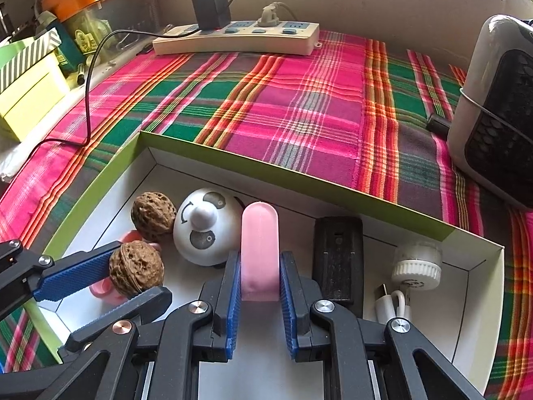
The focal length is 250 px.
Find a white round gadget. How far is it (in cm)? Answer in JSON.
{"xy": [208, 217], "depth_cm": 12.5}
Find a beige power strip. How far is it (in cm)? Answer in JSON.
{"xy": [296, 38], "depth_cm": 25.7}
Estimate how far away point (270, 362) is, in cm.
10.3
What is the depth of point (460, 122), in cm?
12.8
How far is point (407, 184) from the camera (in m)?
0.15
